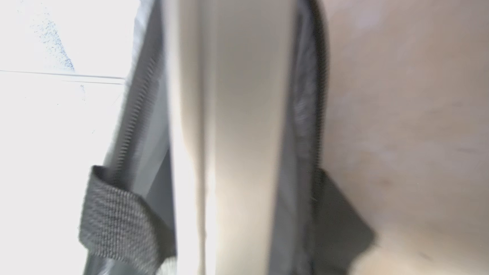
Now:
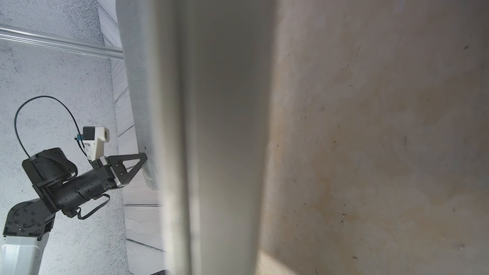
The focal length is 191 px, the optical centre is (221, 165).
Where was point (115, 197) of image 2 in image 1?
hidden
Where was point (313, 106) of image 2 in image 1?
[359, 185]
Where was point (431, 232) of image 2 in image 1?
out of view
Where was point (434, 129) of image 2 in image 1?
out of view
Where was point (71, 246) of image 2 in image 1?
out of view
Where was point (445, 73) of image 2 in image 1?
out of view
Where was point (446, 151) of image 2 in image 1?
out of view
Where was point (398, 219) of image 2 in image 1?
out of view
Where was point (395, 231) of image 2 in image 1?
out of view
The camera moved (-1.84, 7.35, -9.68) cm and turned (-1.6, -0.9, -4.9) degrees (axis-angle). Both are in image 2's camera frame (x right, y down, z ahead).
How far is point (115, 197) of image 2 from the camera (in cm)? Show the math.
Same point in image 1: hidden, so can't triangulate
Estimated depth ≈ 74.4 cm
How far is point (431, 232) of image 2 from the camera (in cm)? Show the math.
Same point in image 1: out of view, so can't triangulate
Estimated depth ≈ 13.0 cm
